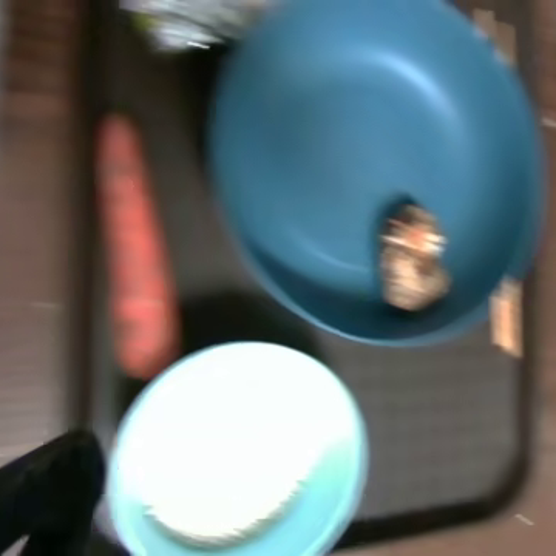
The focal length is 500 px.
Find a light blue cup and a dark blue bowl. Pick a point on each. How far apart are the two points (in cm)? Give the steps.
Light blue cup: pixel (306, 530), depth ≈ 26.4 cm
Dark blue bowl: pixel (372, 113), depth ≈ 32.3 cm
Difference in the image plane ≈ 24.3 cm
Depth difference = 32.3 - 26.4 = 5.9 cm
Total distance = sqrt(difference in the image plane^2 + depth difference^2) = sqrt(24.3^2 + 5.9^2) = 25.0 cm
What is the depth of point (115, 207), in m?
0.25
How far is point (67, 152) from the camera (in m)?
0.26
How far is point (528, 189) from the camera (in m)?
0.32
